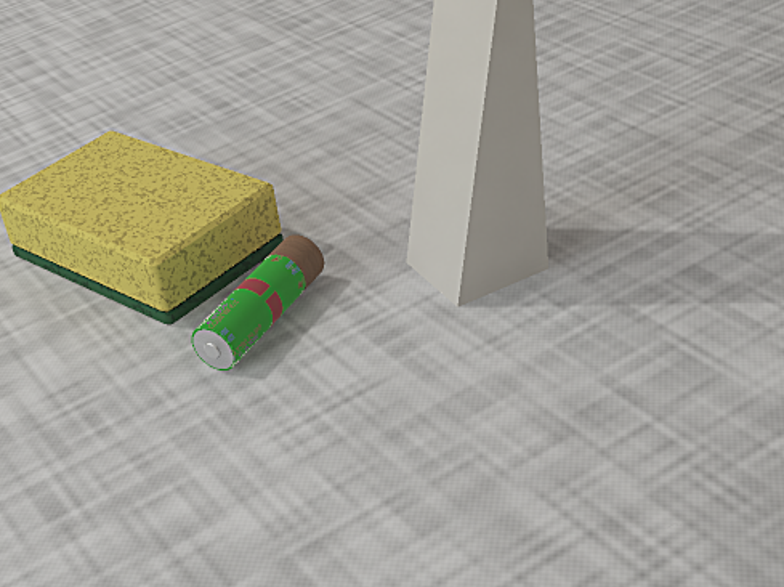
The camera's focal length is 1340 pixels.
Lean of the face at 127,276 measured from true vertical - 0 deg
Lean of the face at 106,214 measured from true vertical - 90 deg
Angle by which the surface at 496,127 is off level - 90 deg
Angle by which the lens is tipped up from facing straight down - 56 deg
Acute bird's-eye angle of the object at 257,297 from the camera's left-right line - 62 deg
